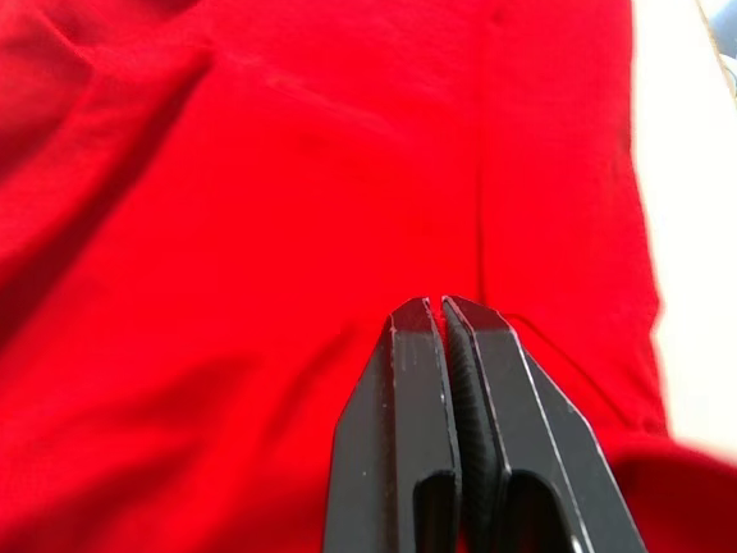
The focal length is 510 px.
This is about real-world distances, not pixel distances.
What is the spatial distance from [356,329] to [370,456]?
0.164ft

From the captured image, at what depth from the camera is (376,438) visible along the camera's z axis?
0.061 metres

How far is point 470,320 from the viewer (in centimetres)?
7.7

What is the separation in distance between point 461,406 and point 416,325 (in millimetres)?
14

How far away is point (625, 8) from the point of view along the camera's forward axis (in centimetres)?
20.5

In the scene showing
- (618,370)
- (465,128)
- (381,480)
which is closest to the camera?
(381,480)

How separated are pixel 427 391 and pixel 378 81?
118 millimetres

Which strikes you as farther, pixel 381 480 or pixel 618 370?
pixel 618 370

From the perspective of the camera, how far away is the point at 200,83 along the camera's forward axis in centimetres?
14.4

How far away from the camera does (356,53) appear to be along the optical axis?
6.33 inches

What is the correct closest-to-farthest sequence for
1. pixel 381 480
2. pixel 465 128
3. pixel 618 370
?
pixel 381 480 < pixel 618 370 < pixel 465 128

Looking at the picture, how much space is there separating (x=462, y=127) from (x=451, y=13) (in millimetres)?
60

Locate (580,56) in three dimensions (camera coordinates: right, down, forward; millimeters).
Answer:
(79, -81, 183)

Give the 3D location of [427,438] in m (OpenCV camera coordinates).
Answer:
(0.007, 0.019, 0.059)

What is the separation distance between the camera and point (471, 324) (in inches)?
2.98

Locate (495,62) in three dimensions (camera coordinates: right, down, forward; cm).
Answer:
(4.4, -7.5, 17.3)

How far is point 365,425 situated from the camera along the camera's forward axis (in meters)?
0.063

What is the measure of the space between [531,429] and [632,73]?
0.618ft

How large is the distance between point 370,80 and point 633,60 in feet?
0.390

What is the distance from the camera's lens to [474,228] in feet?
0.430

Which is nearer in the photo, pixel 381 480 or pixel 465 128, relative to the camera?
pixel 381 480

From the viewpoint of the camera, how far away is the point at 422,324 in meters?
0.076
